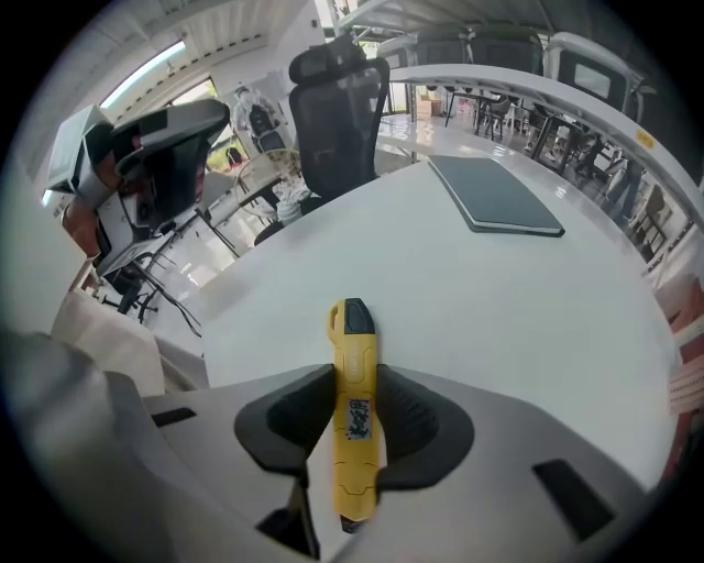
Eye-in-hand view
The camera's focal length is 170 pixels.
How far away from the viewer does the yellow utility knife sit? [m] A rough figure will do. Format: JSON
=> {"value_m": 0.09}
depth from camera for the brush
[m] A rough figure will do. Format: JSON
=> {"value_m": null}
